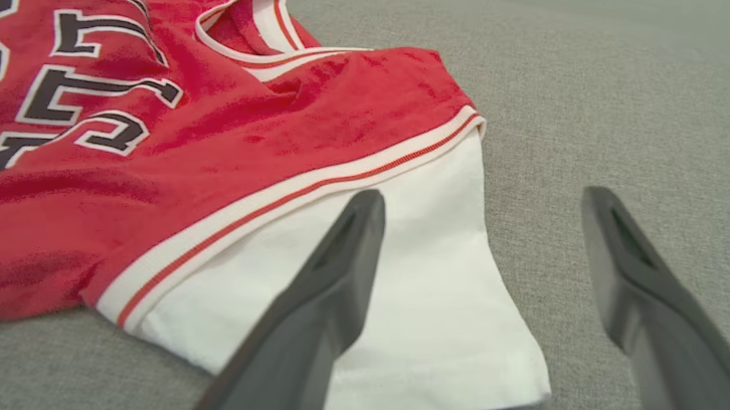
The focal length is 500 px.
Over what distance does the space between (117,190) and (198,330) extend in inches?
2.55

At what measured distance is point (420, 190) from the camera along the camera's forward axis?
0.201m

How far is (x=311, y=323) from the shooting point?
8.1 centimetres

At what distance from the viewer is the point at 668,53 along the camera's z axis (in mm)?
326

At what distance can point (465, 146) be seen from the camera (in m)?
0.210

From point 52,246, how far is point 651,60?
35.6 centimetres

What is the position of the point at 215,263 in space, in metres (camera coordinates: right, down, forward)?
(-0.051, 0.020, 0.187)

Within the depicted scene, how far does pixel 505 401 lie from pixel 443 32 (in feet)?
0.843

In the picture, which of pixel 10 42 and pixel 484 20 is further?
pixel 484 20

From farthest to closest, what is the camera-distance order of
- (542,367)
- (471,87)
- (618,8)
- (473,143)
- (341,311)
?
(618,8), (471,87), (473,143), (542,367), (341,311)

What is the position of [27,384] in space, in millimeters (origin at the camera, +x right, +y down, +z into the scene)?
(-109, 58, 185)

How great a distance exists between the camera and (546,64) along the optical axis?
311 millimetres

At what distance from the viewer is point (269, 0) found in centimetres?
30.4

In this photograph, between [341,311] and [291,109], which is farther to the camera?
[291,109]

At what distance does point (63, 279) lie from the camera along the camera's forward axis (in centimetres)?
19.5

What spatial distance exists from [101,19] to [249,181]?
115 millimetres

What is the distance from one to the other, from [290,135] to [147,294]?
0.080 meters

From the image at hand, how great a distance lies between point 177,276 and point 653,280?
153mm

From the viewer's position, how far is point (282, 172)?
203 millimetres

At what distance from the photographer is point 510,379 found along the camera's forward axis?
165 millimetres

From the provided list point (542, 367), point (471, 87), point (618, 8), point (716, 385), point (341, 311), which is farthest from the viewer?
point (618, 8)

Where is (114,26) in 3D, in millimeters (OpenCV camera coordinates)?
(-113, -82, 241)

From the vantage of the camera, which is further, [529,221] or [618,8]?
[618,8]
